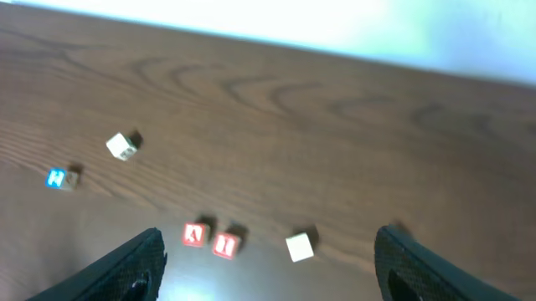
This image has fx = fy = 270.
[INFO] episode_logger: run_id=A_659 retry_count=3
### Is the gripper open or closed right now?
The gripper is open, with its two dark fingers well apart.

### Sideways distance, fingertips to the cube @ (195, 236)?
10.5 cm left.

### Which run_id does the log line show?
The run_id is A_659.

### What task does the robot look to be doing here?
It looks like picking up or sorting small cubes on a wooden table.

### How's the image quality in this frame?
Soft and a bit blurry, with a bright, washed-out top edge.

